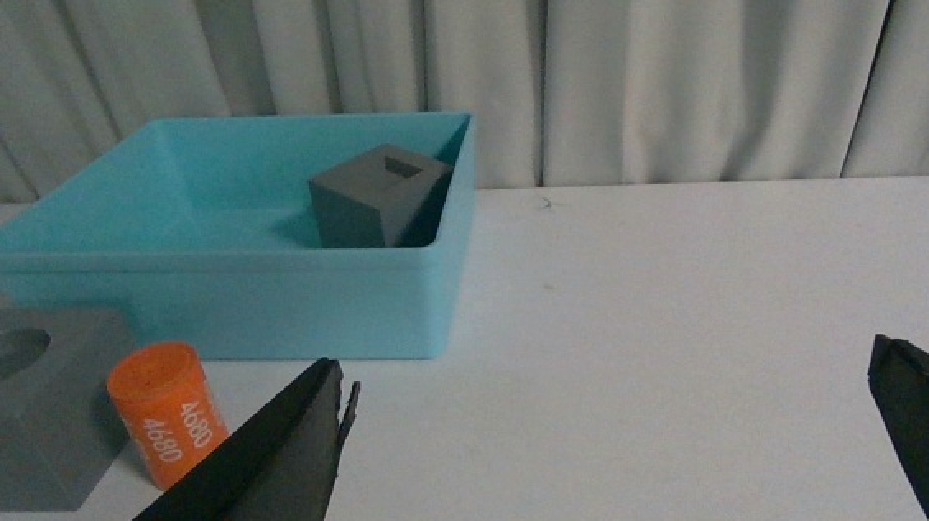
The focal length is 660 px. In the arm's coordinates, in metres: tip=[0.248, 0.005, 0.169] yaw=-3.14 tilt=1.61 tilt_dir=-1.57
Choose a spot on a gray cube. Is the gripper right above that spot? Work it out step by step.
Gray cube: at (63, 434)
Spot straight below the gripper: below the image
Offset right in the image: about -0.282 m
Offset up in the image: about 0.192 m
Image right, in the arm's axes = (cos(yaw), sin(yaw)) = (cos(-3.14), sin(-3.14)) = (-1.000, -0.002)
Image up, in the arm's axes = (-sin(yaw), cos(yaw)) = (0.002, -1.000)
Move = offset right * image right + offset up * image up = -0.282 * (-1.000, -0.002) + 0.192 * (0.002, -1.000) = (0.282, -0.191) m
Target = tip + move = (0.248, 0.005) + (0.282, -0.191) = (0.530, -0.186) m
Length of the move = sqrt(0.282^2 + (-0.191)^2) = 0.341 m
Lined up (within 0.02 m)? 0.341 >= 0.02, so no
